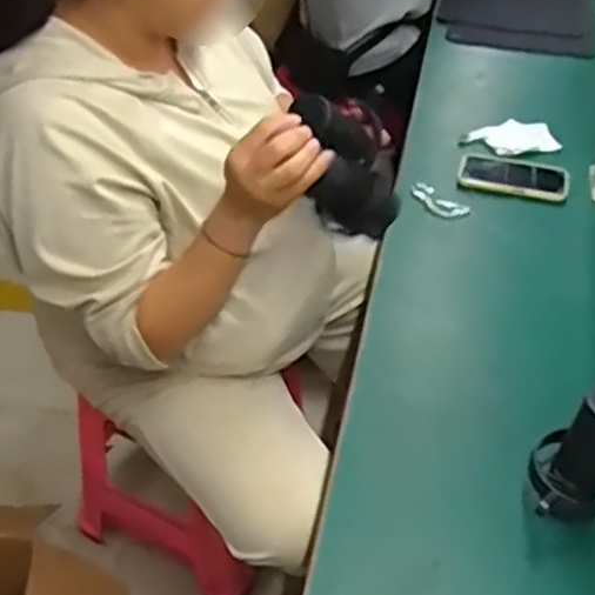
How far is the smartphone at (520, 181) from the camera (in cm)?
129.7
